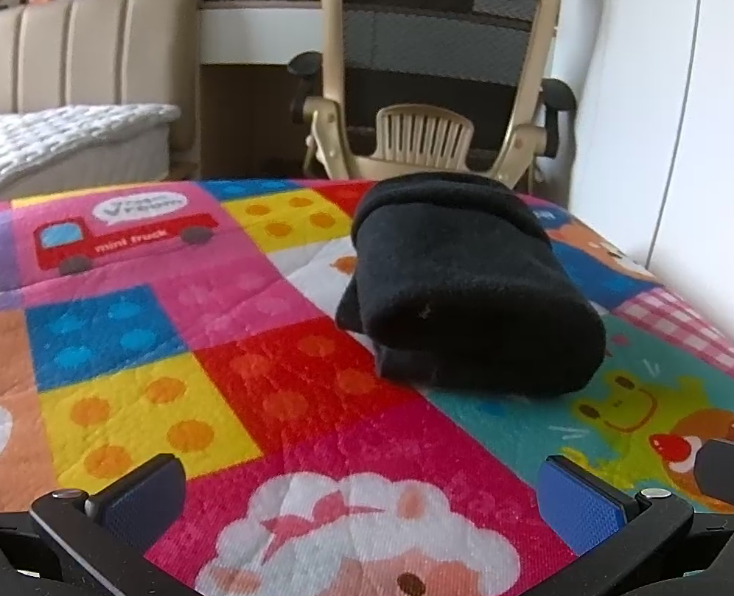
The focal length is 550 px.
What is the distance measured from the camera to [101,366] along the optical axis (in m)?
0.290

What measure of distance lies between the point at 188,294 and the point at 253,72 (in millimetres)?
1412

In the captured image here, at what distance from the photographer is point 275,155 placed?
5.968ft

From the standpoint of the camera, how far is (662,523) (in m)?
0.074

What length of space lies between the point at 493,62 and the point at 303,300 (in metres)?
0.865

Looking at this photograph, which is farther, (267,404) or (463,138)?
(463,138)

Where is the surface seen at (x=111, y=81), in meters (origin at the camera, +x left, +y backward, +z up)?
(0.665, -1.278, 0.577)

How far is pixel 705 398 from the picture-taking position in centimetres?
29.4

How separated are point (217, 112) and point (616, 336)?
56.38 inches

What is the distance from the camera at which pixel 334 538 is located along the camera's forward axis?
0.206 meters

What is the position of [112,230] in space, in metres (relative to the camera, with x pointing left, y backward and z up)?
(0.212, -0.431, 0.059)

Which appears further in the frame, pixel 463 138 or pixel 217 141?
pixel 217 141

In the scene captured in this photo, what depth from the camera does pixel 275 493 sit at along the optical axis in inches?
8.89

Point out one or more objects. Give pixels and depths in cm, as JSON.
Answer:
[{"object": "colourful play mat", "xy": [225, 370], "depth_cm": 30.0}, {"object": "folded black garment", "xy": [469, 297], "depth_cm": 27.1}]

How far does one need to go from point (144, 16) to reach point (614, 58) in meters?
1.103

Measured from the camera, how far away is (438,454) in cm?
25.6

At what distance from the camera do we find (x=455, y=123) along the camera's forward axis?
107.6 centimetres

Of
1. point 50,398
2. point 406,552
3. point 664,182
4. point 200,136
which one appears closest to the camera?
point 406,552
